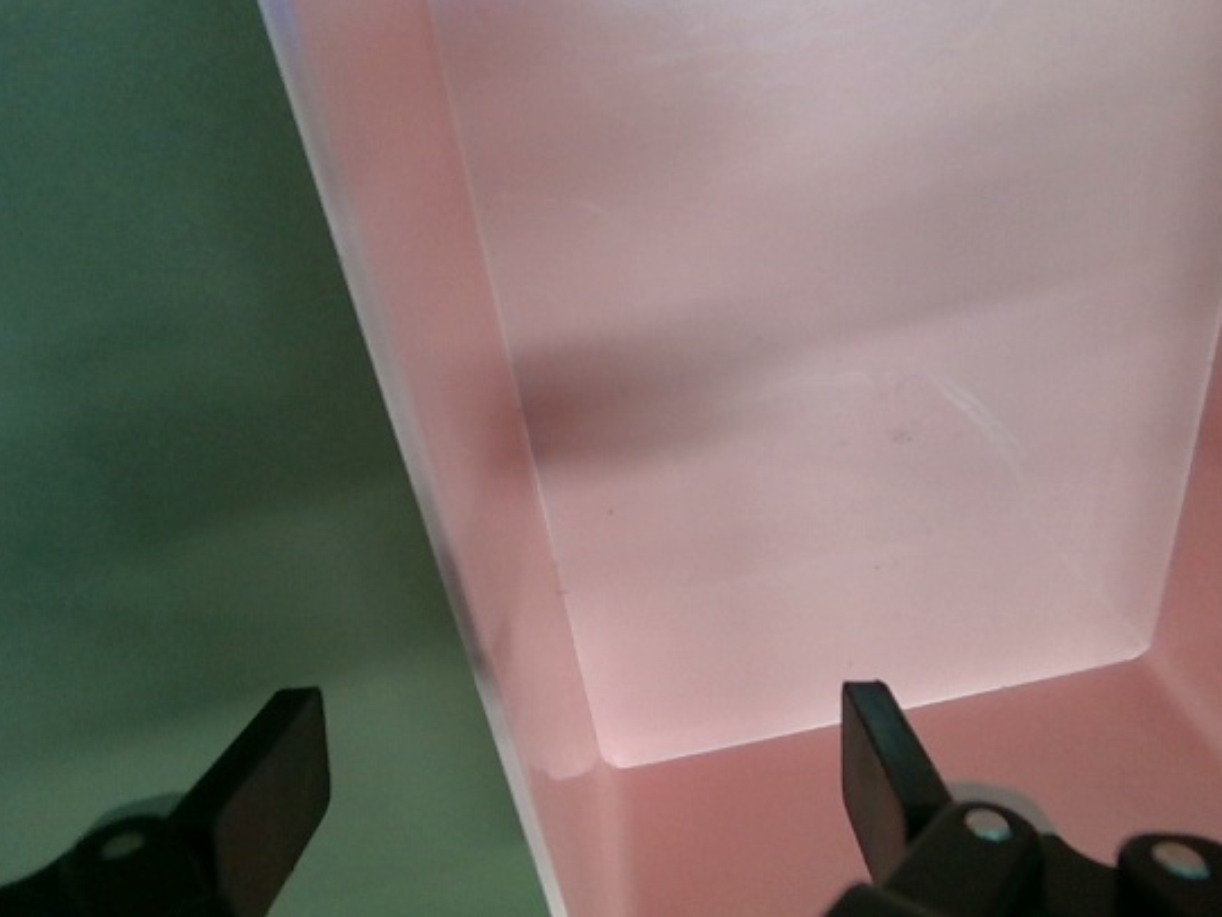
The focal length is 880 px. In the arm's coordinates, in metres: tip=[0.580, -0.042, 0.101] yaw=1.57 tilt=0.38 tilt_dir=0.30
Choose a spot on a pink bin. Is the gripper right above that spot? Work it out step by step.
Pink bin: pixel (412, 398)
Going straight down, the gripper lands at: (559, 425)
Error right in the picture ~ -0.025 m
Error up in the picture ~ 0.063 m
Picture right, in the arm's axes = (cos(yaw), sin(yaw)) = (cos(1.57), sin(1.57)) = (0.001, 1.000)
Picture up, in the arm's axes = (-sin(yaw), cos(yaw)) = (-1.000, 0.001)
Move = error right * picture right + error up * picture up = -0.025 * (0.001, 1.000) + 0.063 * (-1.000, 0.001) = (-0.063, -0.025) m
Target = tip + move = (0.580, -0.042) + (-0.063, -0.025) = (0.517, -0.067) m
Distance to move = sqrt((-0.063)**2 + (-0.025)**2) = 0.068 m
Lined up (within 0.02 m)? 0.068 >= 0.02, so no
